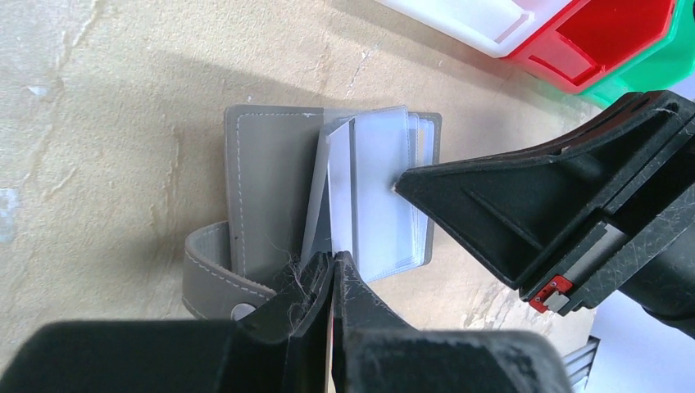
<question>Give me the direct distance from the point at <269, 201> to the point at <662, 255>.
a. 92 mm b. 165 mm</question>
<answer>b. 165 mm</answer>
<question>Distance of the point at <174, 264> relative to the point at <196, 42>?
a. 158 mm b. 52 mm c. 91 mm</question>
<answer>c. 91 mm</answer>
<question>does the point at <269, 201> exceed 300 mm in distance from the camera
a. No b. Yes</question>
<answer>a. No</answer>
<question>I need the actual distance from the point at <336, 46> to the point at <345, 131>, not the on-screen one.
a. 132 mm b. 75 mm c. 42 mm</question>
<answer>c. 42 mm</answer>
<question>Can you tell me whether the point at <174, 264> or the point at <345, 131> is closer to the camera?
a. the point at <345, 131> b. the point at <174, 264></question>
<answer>b. the point at <174, 264></answer>
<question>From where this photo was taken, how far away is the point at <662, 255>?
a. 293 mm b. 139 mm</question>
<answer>b. 139 mm</answer>
